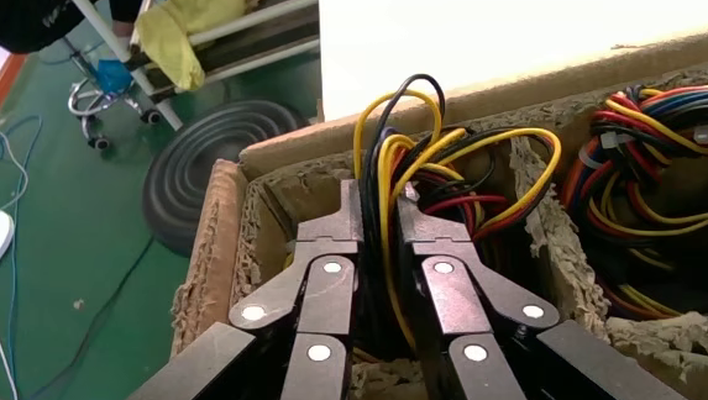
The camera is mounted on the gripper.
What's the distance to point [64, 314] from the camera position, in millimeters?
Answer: about 1659 mm
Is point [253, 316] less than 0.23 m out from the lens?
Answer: yes
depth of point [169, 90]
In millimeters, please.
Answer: about 1473 mm
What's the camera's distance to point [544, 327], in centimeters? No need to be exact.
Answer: about 10 cm
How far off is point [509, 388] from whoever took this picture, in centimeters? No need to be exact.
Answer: about 8 cm
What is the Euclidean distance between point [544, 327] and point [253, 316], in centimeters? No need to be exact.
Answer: about 5 cm
